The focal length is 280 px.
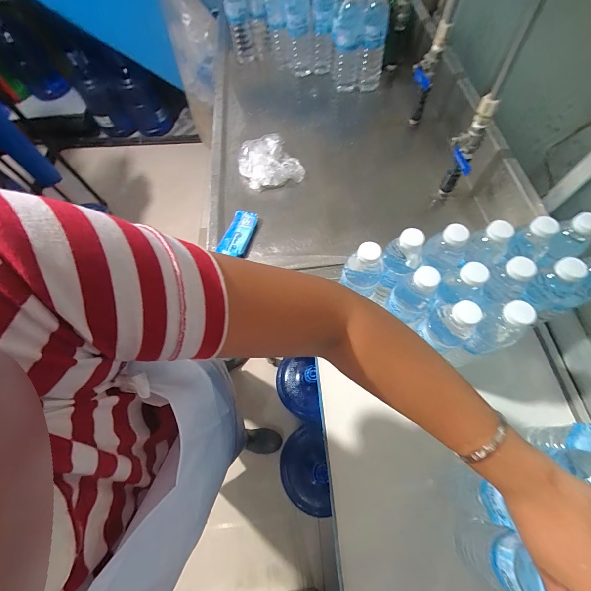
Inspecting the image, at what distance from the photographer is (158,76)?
182.2 centimetres

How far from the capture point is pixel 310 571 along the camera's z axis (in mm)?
1037

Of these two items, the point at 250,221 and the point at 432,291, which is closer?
the point at 432,291

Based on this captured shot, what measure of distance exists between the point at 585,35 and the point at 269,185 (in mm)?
595

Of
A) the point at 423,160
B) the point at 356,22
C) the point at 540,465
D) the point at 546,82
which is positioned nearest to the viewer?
the point at 540,465

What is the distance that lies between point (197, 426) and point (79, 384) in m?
0.166

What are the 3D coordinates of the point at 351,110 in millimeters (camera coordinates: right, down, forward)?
(181, -600, 915)

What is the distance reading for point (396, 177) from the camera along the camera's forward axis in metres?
0.920

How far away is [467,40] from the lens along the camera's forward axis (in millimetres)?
643

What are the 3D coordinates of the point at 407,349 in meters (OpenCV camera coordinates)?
(0.100, 0.048, 0.252)

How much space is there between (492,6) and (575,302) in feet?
2.065

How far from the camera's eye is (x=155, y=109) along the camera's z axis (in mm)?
2006

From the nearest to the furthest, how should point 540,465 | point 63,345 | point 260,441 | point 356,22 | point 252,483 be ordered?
1. point 63,345
2. point 540,465
3. point 356,22
4. point 260,441
5. point 252,483

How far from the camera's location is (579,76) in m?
0.485

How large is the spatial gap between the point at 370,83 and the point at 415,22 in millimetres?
174

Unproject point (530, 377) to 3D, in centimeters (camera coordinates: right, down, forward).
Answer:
(42.9, 14.9, 51.4)

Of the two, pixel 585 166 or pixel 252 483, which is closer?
pixel 585 166

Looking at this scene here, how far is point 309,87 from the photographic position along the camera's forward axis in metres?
0.916

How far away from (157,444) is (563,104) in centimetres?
80.6

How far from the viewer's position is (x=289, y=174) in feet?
2.183

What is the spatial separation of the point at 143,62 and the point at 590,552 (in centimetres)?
248.2

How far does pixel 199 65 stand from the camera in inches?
61.85

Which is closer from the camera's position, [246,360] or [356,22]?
[356,22]
